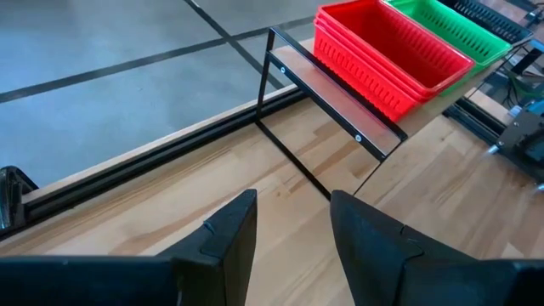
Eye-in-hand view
**Question:** How close are the fingertips to the red basket located at column 384, row 65, distance-wise, in inches?
**Answer:** 8.8 inches

**Question:** State the distance between the gripper fingertips and the green basket located at column 467, row 36. Report lengths in inches.
**Answer:** 17.6 inches

